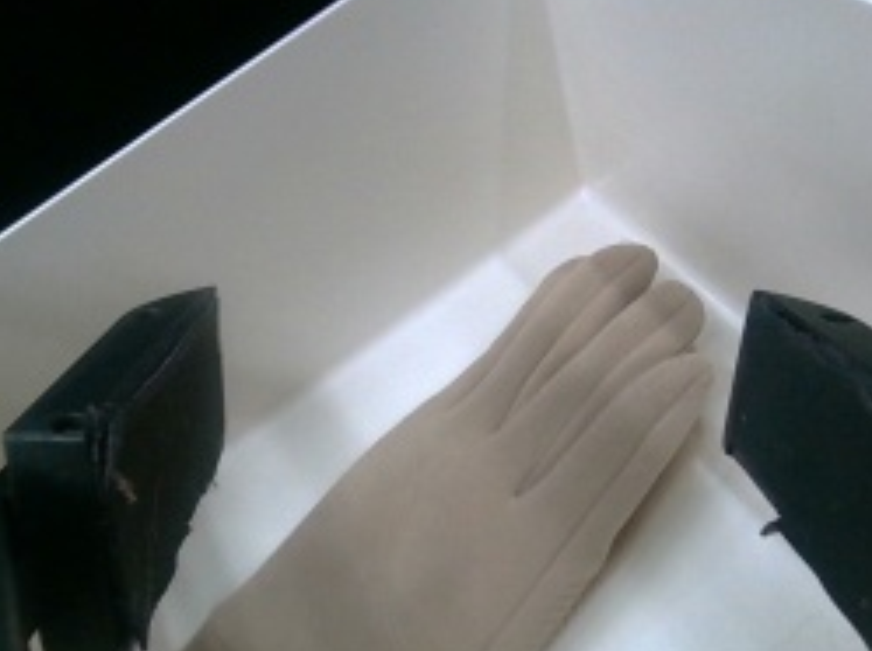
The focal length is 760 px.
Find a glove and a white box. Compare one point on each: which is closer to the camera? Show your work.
Glove: at (390, 624), depth ~ 23.1 cm
White box: at (590, 82), depth ~ 27.2 cm
Depths: 23.1 < 27.2
Closer: glove
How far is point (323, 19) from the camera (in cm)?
22.5
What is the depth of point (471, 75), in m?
0.267
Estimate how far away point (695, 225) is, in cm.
26.8
